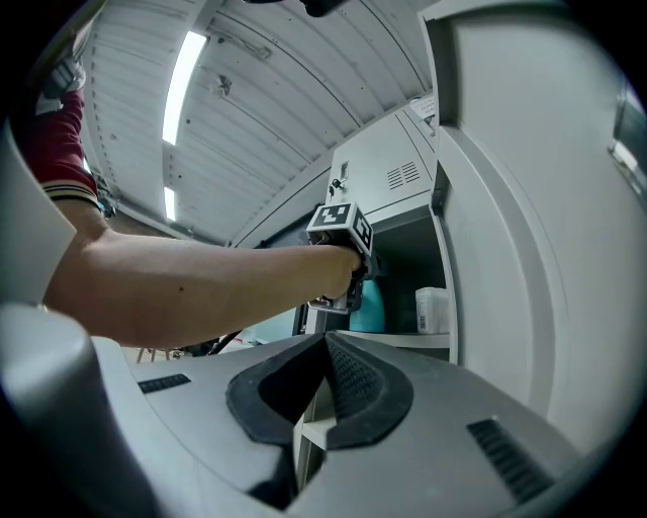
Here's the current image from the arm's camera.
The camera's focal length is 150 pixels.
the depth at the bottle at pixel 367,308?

approx. 32.5 centimeters

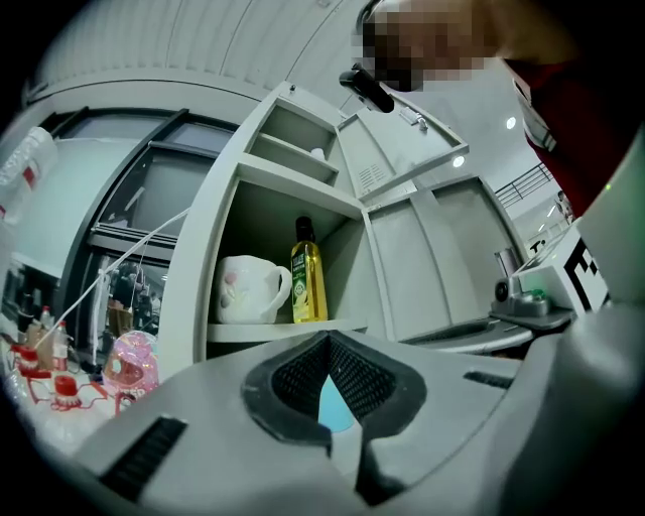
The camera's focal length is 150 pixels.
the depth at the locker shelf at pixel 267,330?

approx. 17.9 centimeters

